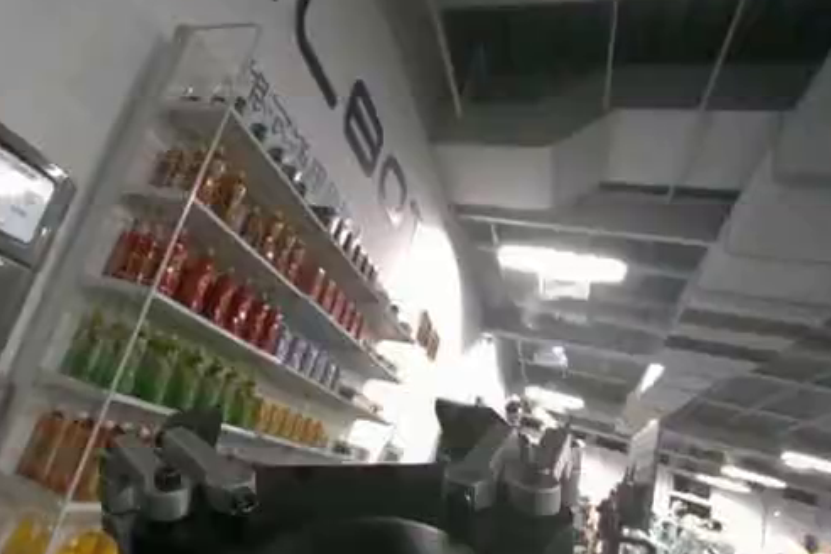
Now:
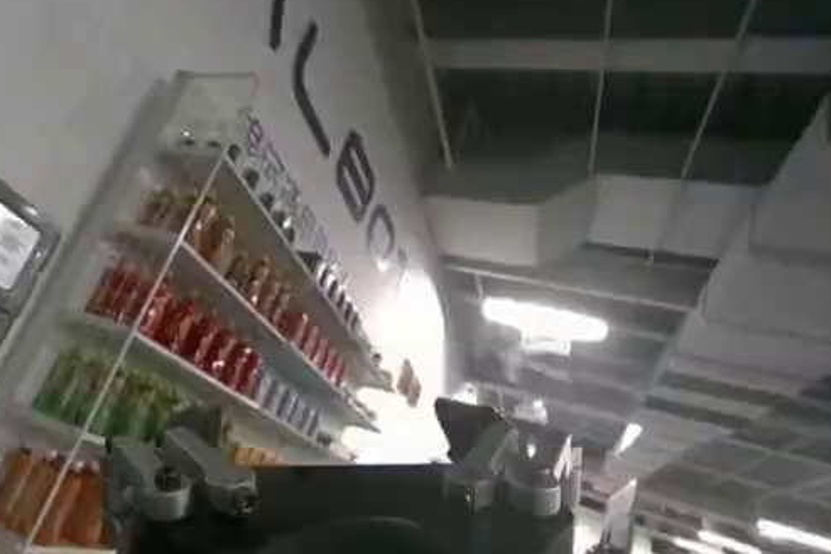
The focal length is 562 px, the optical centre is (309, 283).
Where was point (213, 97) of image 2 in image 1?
[215, 50]
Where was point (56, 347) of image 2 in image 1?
[78, 311]
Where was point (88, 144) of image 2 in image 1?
[93, 106]
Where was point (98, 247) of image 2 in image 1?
[112, 210]
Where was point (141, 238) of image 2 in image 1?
[153, 199]
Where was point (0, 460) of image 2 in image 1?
[34, 423]
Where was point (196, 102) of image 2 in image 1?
[199, 56]
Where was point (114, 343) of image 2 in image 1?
[134, 305]
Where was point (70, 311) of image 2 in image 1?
[89, 276]
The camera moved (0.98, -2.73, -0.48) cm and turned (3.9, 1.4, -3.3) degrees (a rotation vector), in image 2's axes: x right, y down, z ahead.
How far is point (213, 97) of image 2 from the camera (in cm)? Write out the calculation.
Match in image 1: (215, 50)
Lens distortion: small
Corrected for the turn = (215, 50) rotated by (-3.9, -1.4, 3.3) degrees = (216, 88)
Disparity in y = 88 − 97 = -9 px, too small to triangulate
Estimated depth ≈ 179.2 cm
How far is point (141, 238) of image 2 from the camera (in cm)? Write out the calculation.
Match in image 1: (153, 199)
Lens distortion: small
Corrected for the turn = (153, 199) rotated by (-3.9, -1.4, 3.3) degrees = (143, 228)
Disparity in y = 228 − 238 = -10 px
Pixels from centre = 228 − 283 = -55 px
Depth = (focal length × move down − pixels from centre × move ahead) ÷ disparity = (562 × (-2.73) − (-55) × (-0.48)) ÷ (-10) = (-1534.26 − 26.4) ÷ (-10) = -1560.66 ÷ (-10) = 156.1 cm
